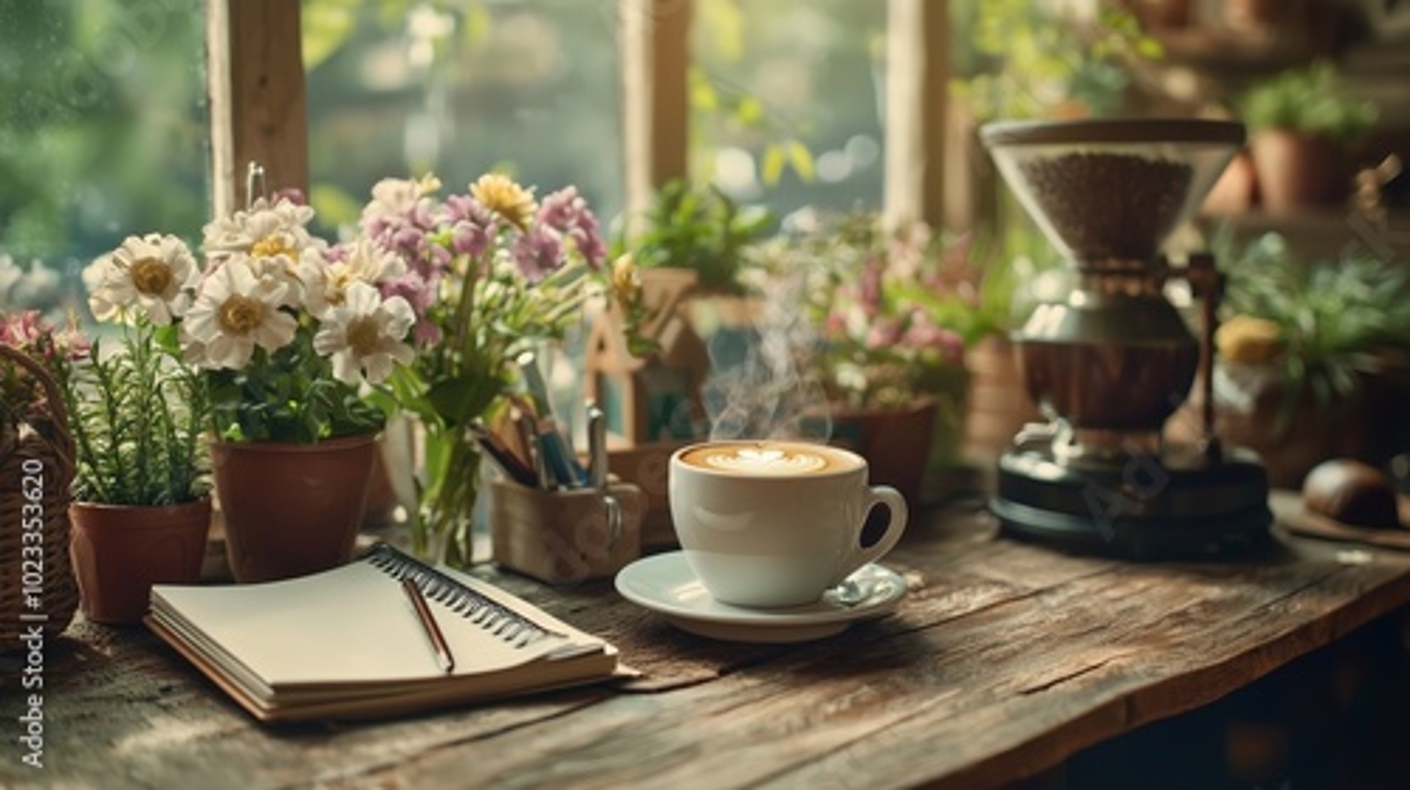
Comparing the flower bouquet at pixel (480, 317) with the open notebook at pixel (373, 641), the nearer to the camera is the open notebook.
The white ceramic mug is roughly 0.09 m across.
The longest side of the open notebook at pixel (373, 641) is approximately 0.25 m.
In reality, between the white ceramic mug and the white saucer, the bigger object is the white saucer.
